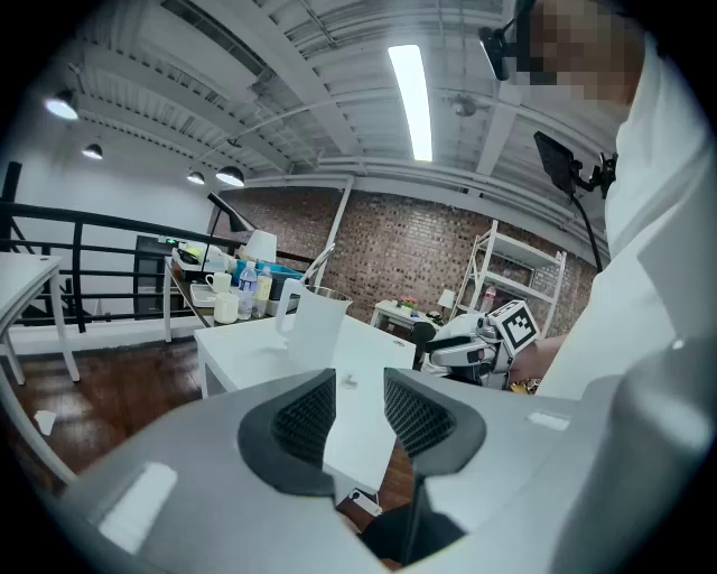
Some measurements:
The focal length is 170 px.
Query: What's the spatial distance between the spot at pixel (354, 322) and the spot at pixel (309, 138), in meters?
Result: 3.172 m
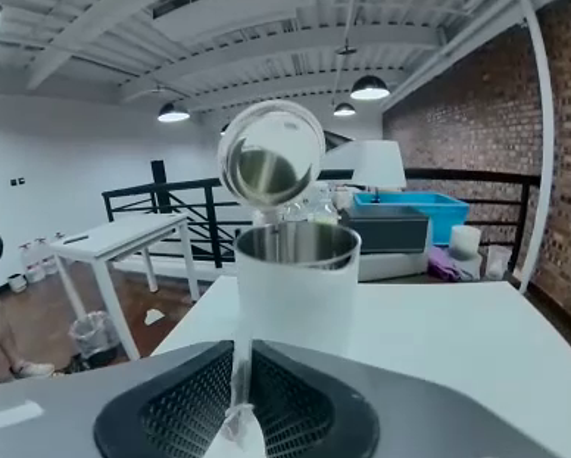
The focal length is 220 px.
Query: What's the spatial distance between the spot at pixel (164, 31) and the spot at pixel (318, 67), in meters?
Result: 3.447 m
